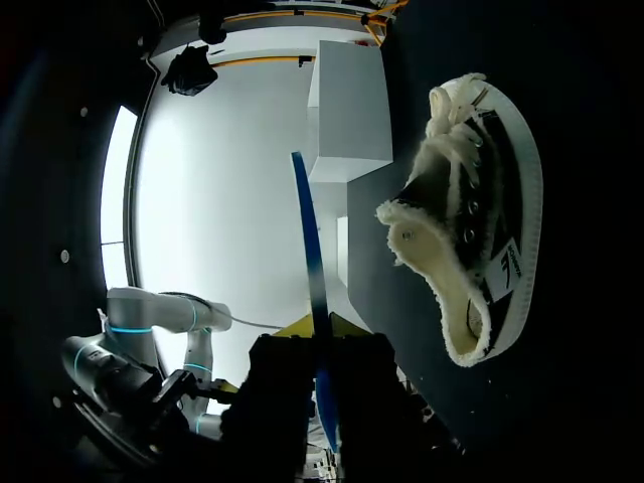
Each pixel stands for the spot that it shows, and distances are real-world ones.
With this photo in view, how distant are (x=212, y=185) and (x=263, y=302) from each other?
0.96 m

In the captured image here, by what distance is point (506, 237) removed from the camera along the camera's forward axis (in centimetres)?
9.8

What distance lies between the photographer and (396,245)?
0.17m

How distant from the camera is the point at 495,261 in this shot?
9.9 cm

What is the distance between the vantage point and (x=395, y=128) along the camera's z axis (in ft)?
1.10

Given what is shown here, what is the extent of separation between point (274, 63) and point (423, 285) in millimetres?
2031

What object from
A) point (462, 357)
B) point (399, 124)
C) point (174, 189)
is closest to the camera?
point (462, 357)

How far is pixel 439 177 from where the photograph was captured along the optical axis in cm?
11.8

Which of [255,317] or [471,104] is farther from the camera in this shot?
[255,317]

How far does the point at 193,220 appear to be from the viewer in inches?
54.65

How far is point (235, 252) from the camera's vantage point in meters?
1.46

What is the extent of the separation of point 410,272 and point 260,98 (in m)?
1.72

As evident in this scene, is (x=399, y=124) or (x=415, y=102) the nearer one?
(x=415, y=102)

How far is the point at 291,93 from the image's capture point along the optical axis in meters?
1.41

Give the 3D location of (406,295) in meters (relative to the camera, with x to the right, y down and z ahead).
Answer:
(0.140, 0.095, 0.335)

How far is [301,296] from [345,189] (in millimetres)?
867

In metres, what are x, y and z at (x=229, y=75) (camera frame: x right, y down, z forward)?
(-0.832, -1.446, 1.315)

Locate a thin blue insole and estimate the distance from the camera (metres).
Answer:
(307, 231), 0.103 metres
